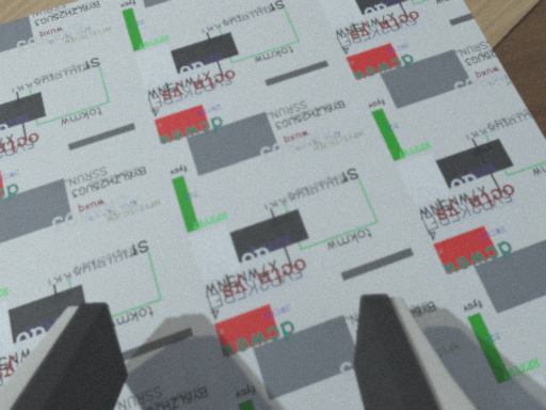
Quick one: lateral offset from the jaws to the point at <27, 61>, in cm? left: 7.9
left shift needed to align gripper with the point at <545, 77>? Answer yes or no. No.
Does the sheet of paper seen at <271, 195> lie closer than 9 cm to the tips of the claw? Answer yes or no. Yes.
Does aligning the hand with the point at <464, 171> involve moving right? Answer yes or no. Yes.
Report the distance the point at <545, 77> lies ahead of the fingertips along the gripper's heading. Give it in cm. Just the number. 6.2
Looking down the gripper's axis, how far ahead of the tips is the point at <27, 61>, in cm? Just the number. 7.3
